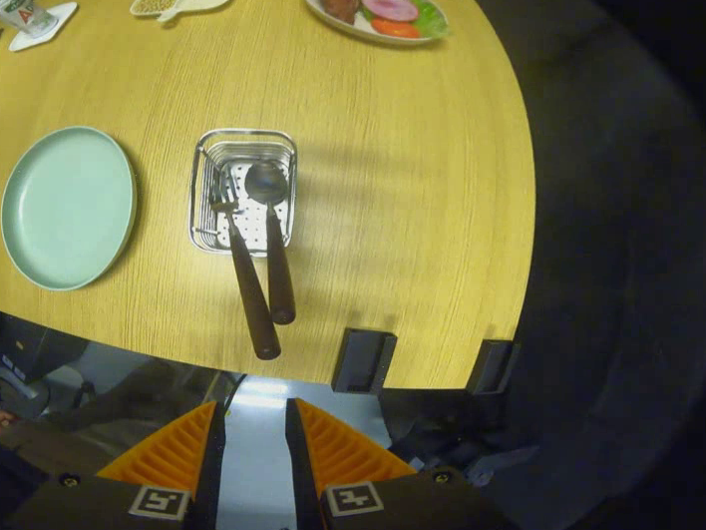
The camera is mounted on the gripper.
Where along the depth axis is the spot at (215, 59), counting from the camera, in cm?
Approximately 29.8 cm.
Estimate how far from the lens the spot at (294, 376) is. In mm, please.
Roughly 337 mm from the viewpoint.
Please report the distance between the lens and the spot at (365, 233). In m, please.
Maybe 0.343 m.
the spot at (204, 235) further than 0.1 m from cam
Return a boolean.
true
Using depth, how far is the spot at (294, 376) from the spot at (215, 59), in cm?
Approximately 44.2 cm.
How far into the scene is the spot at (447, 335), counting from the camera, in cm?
About 37.0 cm from the camera.
